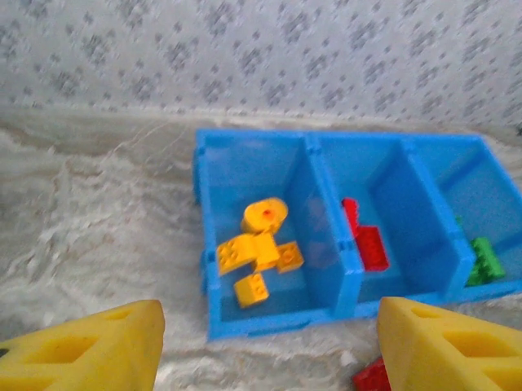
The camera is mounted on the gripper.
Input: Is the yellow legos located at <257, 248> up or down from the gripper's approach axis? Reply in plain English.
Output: To aim directly at the yellow legos located at <257, 248>, the end effector must shift, in its own frame, down.
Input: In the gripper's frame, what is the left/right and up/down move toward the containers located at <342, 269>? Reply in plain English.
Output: In the tool frame, pointing the fingers straight at the containers located at <342, 269> calls for a shift of 79 mm right and 145 mm down.
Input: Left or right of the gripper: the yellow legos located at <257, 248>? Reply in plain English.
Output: With the gripper as reference, the yellow legos located at <257, 248> sits to the left.
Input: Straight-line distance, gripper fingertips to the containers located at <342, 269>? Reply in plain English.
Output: The separation between the fingertips and the containers located at <342, 269> measures 263 mm.
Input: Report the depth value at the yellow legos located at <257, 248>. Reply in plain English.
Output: The z-distance from the camera to the yellow legos located at <257, 248> is 410 mm.
